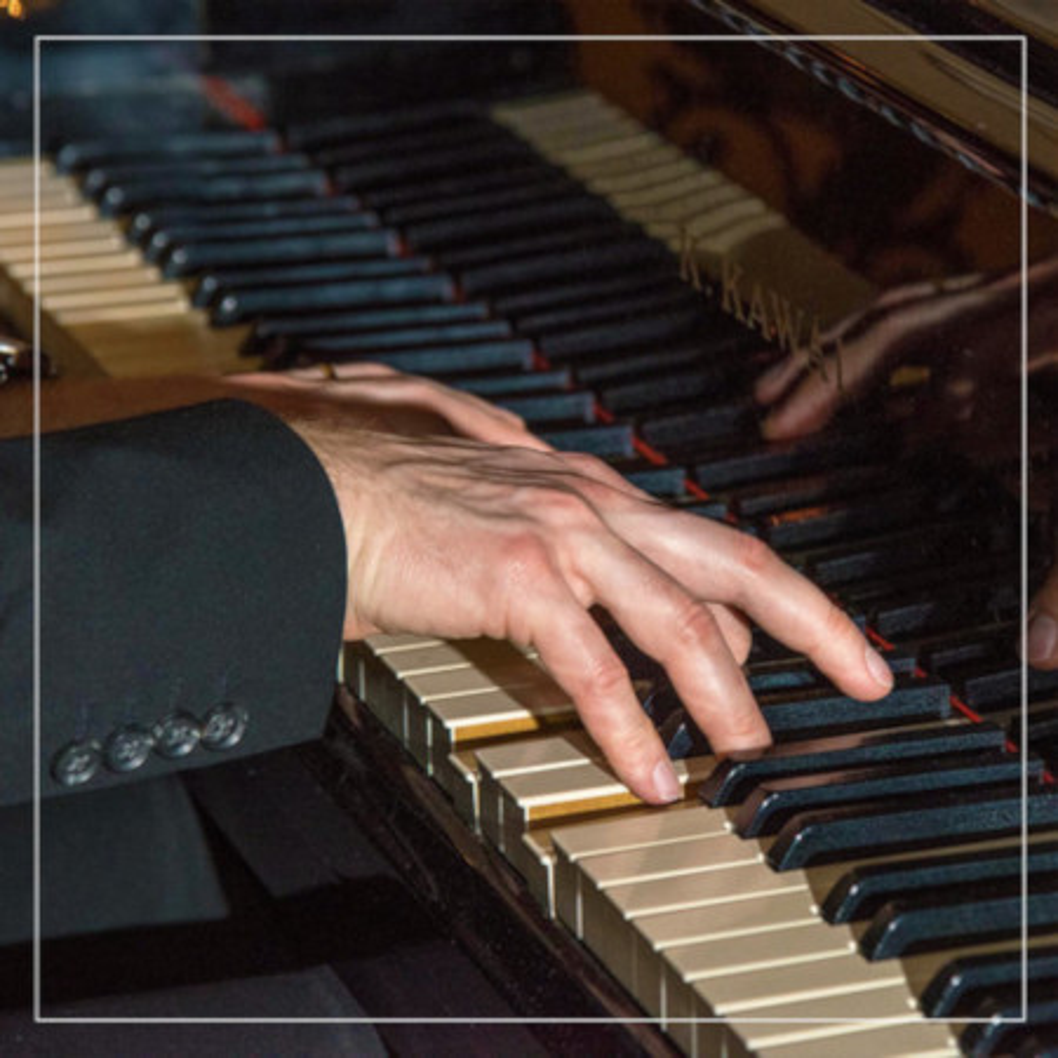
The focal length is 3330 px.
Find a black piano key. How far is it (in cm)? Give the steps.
Location: (845, 755)
Opposite edges: (701, 786), (1000, 730)
Size in pixels = sqrt((1000 - 701)**2 + (786 - 730)**2) = 304 px
True size ~ 7.6 cm
Distance from the camera = focal length * true size / size in pixels = 3330 * 7.6 / 304 = 83.2 cm
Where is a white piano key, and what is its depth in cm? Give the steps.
Location: (668, 899)
Opposite edges: (581, 934), (800, 880)
Size in pixels = sqrt((800 - 581)**2 + (934 - 880)**2) = 226 px
True size ~ 5.3 cm
Distance from the camera = focal length * true size / size in pixels = 3330 * 5.3 / 226 = 78.1 cm
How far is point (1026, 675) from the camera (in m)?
0.85
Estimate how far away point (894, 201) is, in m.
0.89
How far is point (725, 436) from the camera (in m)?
0.97
